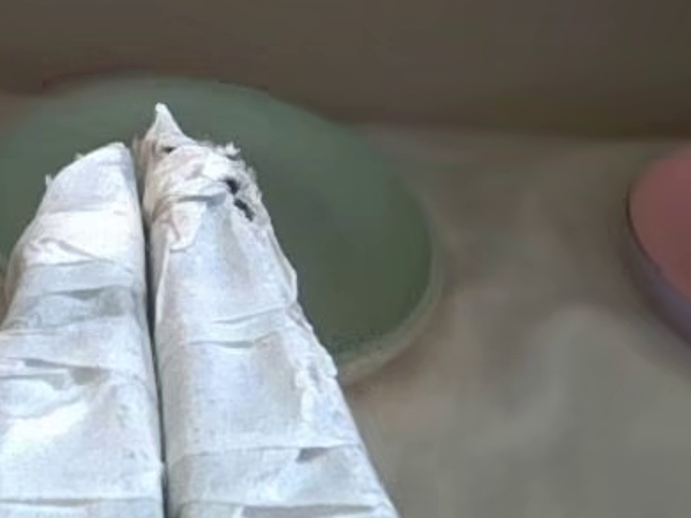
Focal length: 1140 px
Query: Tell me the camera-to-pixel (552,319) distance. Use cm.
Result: 47.6 cm
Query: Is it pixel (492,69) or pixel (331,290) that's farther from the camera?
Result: Pixel (492,69)
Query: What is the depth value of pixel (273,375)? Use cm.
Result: 9.6 cm
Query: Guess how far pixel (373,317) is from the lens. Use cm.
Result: 45.5 cm
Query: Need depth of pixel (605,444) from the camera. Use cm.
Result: 43.6 cm
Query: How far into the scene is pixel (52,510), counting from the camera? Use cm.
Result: 8.3 cm
